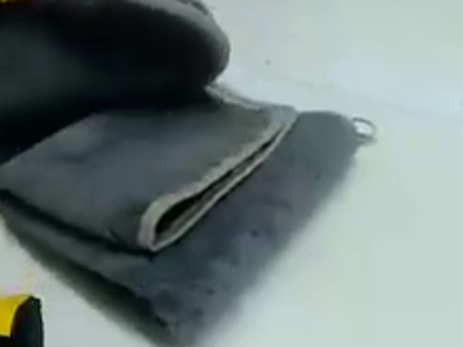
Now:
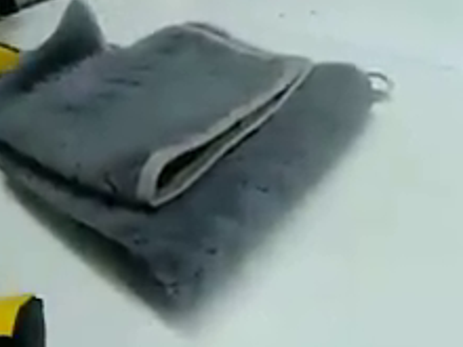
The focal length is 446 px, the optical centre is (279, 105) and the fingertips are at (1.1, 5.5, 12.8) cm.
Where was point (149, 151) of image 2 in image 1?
[147, 199]
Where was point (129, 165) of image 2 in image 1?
[129, 213]
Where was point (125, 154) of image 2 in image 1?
[124, 203]
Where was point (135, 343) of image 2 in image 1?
out of view
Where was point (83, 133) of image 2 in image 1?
[83, 183]
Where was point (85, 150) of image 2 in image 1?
[86, 199]
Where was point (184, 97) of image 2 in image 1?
[177, 148]
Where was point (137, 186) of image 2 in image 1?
[138, 233]
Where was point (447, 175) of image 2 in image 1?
[429, 215]
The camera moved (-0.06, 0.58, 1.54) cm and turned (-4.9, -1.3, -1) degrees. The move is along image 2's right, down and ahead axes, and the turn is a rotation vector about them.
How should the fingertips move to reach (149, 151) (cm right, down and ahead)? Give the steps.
Same point in image 1: (147, 199)
Lens distortion: too large to triangulate
Depth by eye ~ 17.6 cm
Right of the camera ~ -5.3 cm
Down from the camera ~ 1.8 cm
Offset = (right, down, depth) - fingertips = (-5.3, 1.8, 17.6) - (1.1, 5.5, 12.8) = (-6.4, -3.7, 4.8) cm
Would the fingertips close on that exact spot? no
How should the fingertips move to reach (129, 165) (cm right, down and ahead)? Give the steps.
Same point in image 1: (129, 213)
Lens distortion: too large to triangulate
Depth by eye ~ 17.2 cm
Right of the camera ~ -6.0 cm
Down from the camera ~ 2.4 cm
Offset = (right, down, depth) - fingertips = (-6.0, 2.4, 17.2) - (1.1, 5.5, 12.8) = (-7.1, -3.1, 4.4) cm
Would the fingertips close on that exact spot? no
